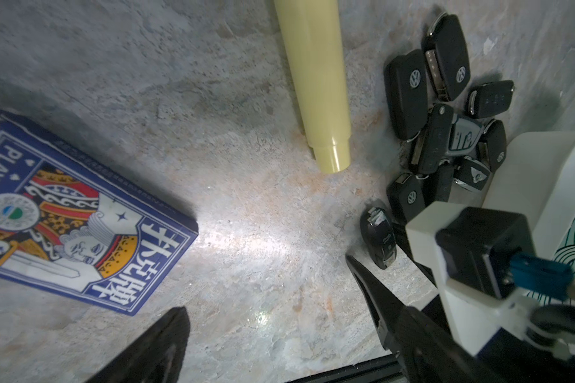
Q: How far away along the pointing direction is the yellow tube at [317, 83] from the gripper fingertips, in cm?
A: Around 7.3 cm forward.
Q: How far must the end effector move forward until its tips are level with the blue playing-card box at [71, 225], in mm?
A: It's 19 mm.
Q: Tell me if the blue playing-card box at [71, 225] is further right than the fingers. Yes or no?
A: No
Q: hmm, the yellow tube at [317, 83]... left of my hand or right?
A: Right, as far as I can tell.
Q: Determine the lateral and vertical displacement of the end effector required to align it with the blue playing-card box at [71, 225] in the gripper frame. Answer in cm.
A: Move the gripper 10.0 cm left and 3.2 cm up.
